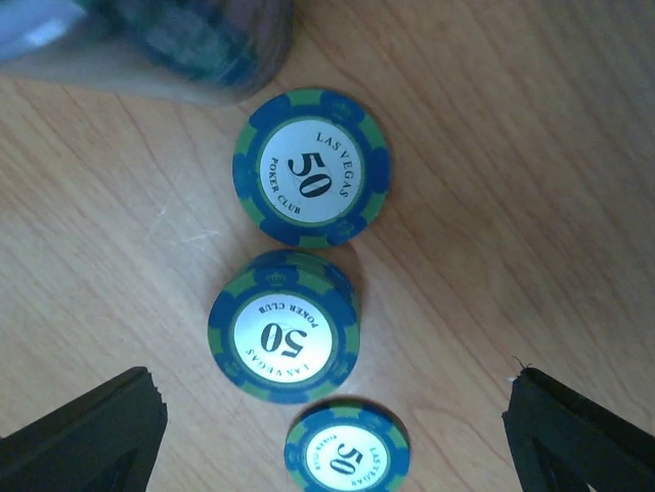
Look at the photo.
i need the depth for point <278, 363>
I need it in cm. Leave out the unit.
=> 10.5
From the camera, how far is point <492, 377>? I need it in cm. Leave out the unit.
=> 11.7
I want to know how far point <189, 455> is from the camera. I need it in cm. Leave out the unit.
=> 13.3
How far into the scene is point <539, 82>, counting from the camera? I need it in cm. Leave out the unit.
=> 9.3
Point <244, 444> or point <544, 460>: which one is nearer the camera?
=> point <544, 460>
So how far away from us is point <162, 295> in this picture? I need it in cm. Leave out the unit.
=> 11.7
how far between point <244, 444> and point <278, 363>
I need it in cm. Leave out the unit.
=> 4.5
